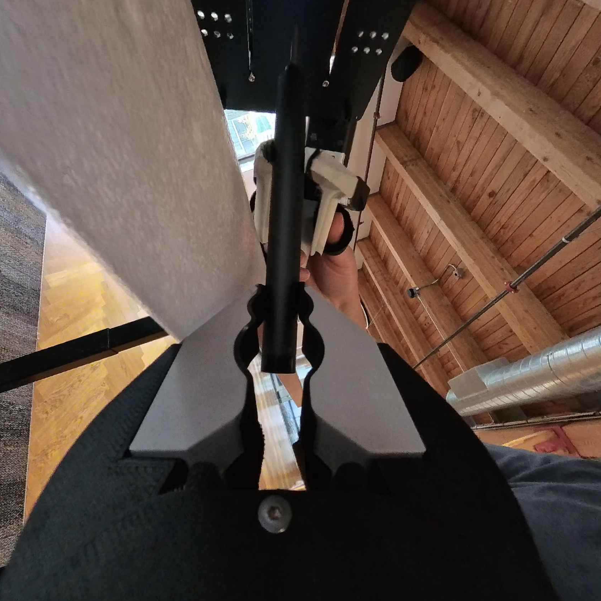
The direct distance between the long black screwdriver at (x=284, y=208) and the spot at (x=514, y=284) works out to 2.77 m.
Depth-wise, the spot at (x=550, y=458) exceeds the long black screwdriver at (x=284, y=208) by 0.16 m.
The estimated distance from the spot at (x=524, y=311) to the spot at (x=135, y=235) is 3.48 m.
